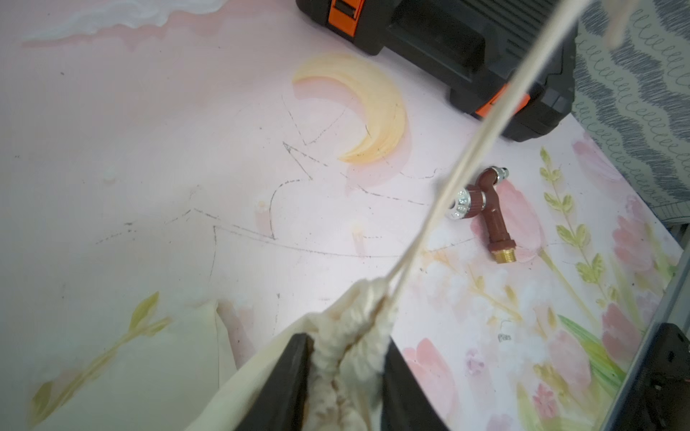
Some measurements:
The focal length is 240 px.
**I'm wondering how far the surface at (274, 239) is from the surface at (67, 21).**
about 307 millimetres

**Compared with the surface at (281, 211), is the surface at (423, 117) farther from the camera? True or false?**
true

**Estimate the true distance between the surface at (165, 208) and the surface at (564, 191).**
about 509 millimetres

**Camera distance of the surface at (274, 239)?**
about 241 millimetres

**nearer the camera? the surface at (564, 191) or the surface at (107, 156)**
the surface at (107, 156)

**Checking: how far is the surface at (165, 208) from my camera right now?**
about 226 millimetres

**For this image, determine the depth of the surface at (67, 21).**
about 253 millimetres

